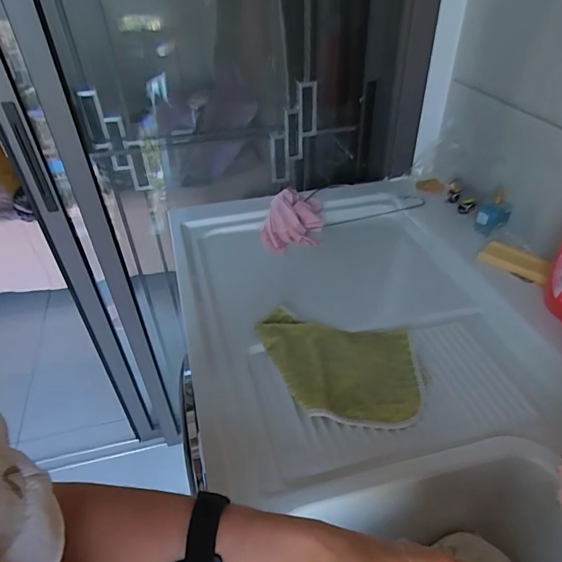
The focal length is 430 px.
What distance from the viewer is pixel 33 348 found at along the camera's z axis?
2081 mm

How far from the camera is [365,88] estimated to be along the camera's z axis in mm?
952

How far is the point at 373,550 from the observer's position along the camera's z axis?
0.273 m

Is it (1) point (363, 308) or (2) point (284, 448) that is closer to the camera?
(2) point (284, 448)

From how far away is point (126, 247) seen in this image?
1152mm

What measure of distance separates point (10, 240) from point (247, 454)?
5.630 feet

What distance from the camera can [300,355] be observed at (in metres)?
0.621

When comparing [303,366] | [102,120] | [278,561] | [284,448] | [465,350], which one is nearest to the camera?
[278,561]

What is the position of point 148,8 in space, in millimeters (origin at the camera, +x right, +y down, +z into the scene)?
(-447, -913, 1627)

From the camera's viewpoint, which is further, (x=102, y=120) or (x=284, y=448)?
(x=102, y=120)

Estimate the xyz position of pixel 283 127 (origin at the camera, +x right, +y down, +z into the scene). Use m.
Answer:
(0.009, -0.309, 0.946)

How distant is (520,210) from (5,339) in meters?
2.162

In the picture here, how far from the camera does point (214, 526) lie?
298 mm

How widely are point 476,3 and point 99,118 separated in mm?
786

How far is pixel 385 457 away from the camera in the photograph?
49.7 centimetres

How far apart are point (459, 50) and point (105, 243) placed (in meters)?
0.915

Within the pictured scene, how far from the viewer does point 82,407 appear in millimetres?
2115

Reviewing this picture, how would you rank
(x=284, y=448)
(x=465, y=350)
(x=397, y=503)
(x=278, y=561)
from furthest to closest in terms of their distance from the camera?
(x=465, y=350) > (x=284, y=448) > (x=397, y=503) > (x=278, y=561)

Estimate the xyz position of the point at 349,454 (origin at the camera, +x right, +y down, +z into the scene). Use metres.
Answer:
(0.085, 0.216, 0.506)

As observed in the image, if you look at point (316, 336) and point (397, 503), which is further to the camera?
point (316, 336)

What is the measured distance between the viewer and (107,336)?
130.3 centimetres

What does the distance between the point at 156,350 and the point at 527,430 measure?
112.0cm

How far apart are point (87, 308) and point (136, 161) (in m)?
0.516
